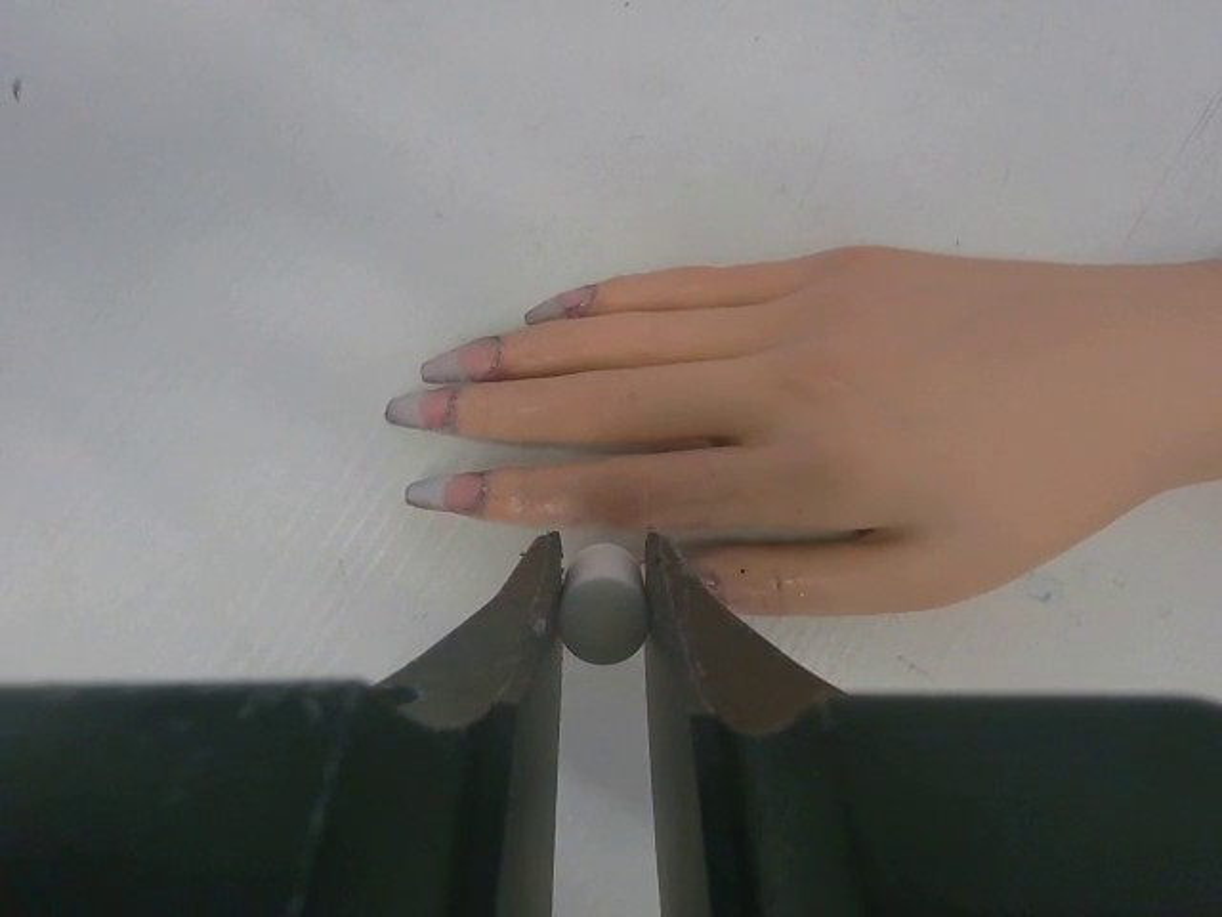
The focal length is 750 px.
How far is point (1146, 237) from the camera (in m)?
0.196
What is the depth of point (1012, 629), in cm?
17.9
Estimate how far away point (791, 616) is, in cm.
16.9
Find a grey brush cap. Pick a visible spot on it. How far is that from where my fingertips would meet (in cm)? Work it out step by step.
Where the fingertips would meet: pixel (606, 556), depth ~ 14.9 cm
Grey brush cap: pixel (606, 610), depth ~ 12.6 cm
Forward = object depth - fingertip depth = 12.6 - 14.9 = -2.3 cm
Right of the fingertips ~ 0.0 cm
Down from the fingertips ~ 0.6 cm
Straight-line distance = sqrt(forward**2 + right**2 + down**2) = sqrt((-2.3)**2 + 0.0**2 + 0.6**2) = 2.4 cm
